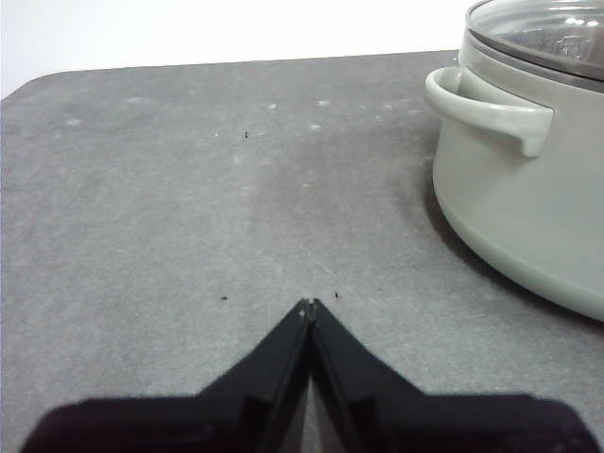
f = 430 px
The actual distance between the bare table near (190,217) and the pot near (528,217) is close to 0.246 metres.
Seen from the camera, the pot near (528,217) lies at a depth of 0.227 metres.
The segment joining point (562,206) and the side handle near (486,105) has a length of 0.063 metres.
In this photo, of point (264,404) and the bare table near (190,217), the one closer to the camera is point (264,404).
